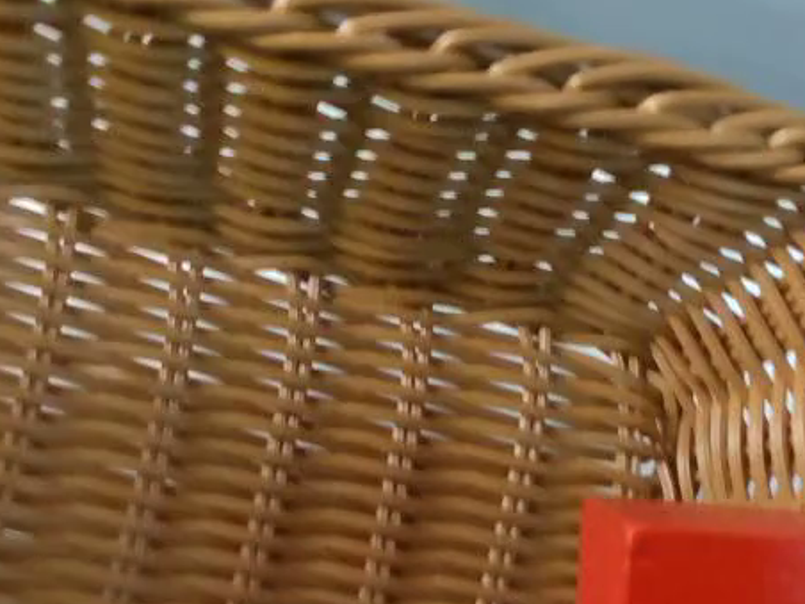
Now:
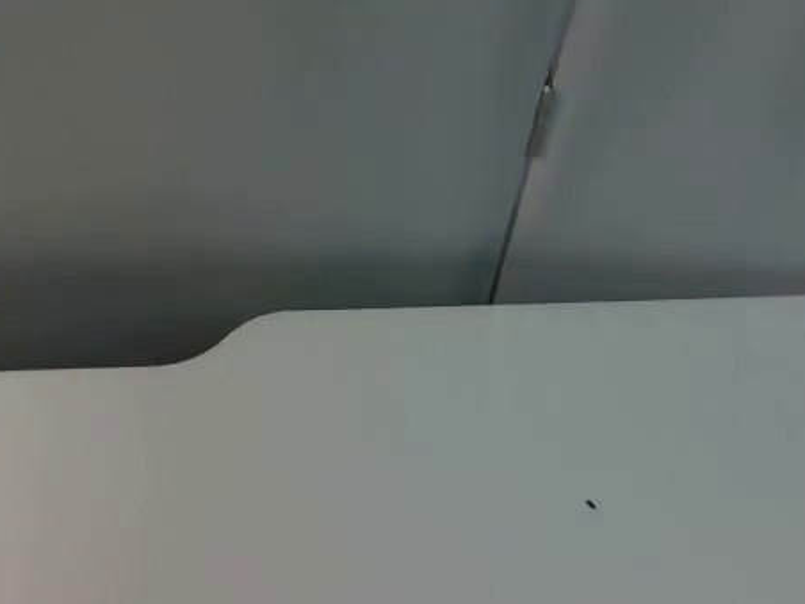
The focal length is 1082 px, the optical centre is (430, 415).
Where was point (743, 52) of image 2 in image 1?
out of view
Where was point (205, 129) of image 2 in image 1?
out of view
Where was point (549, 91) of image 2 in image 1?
out of view
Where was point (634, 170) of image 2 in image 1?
out of view
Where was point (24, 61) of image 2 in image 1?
out of view
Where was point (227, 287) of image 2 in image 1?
out of view
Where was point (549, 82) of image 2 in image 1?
out of view
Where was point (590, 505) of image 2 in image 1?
out of view
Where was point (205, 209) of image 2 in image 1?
out of view
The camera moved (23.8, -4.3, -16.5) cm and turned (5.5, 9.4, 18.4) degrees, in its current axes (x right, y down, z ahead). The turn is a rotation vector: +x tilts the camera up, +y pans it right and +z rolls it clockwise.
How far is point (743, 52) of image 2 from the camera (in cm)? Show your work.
In image 1: out of view, so can't triangulate
Depth by eye ≈ 46.8 cm
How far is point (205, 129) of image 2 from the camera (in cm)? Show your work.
In image 1: out of view, so can't triangulate
Depth by eye ≈ 49.8 cm
